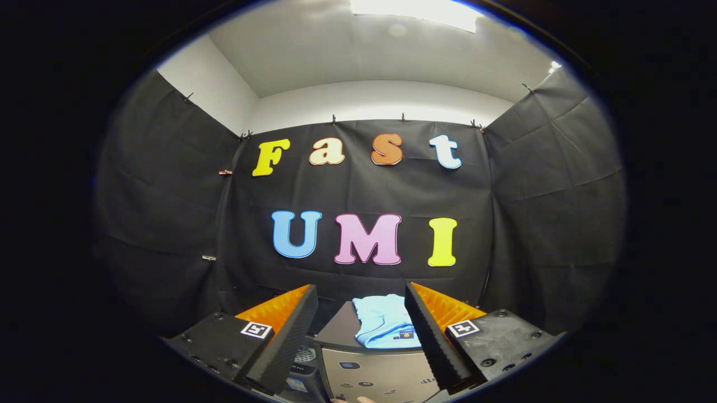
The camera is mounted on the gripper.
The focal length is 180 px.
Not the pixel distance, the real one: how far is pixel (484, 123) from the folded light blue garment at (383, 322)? Approx. 1766 millimetres.
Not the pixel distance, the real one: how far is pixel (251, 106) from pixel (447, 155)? Approx. 2232 millimetres.
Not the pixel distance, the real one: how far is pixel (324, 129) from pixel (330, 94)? Approx. 780 millimetres.
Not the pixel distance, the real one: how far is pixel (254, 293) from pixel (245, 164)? Approx. 1065 millimetres.
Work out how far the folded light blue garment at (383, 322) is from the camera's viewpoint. Approx. 365 millimetres.
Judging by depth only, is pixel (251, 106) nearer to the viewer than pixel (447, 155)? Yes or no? No.
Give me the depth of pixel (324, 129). Approx. 1163 millimetres.
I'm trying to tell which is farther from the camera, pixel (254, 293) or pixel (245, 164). Pixel (245, 164).
